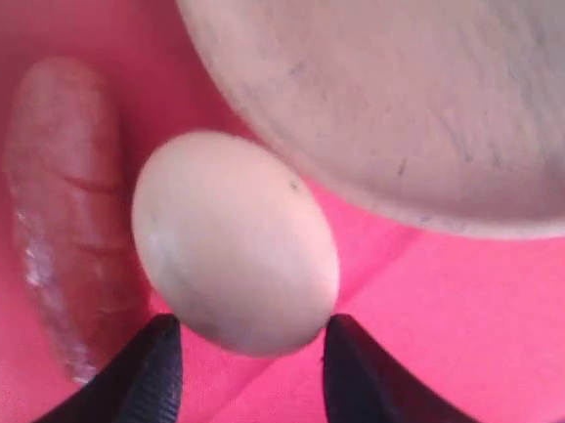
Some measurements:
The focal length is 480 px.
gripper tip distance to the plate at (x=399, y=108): 6.9 centimetres.
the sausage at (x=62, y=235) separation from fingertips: 5.6 centimetres.
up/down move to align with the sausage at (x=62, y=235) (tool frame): 2.7 centimetres up.
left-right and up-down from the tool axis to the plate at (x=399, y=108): 3.4 centimetres right, 5.7 centimetres up.
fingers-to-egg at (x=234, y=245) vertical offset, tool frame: 3.3 centimetres up.
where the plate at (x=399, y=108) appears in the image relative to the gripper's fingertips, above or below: Above.
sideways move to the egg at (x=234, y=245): 0.5 centimetres left.
